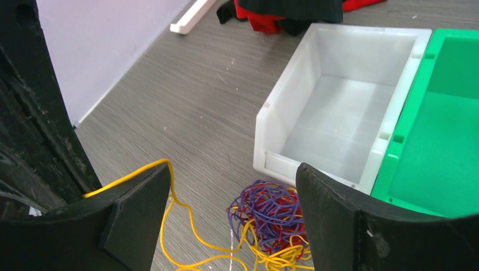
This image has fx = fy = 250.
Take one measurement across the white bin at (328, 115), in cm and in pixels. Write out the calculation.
True size ≈ 12.0 cm
Edge pixels: (280, 76), (396, 121)
Size in the image = √((396 - 280)² + (121 - 76)²) = 124 px
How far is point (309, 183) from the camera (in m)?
0.123
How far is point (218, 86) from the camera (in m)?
0.416
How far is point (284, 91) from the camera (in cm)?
26.6
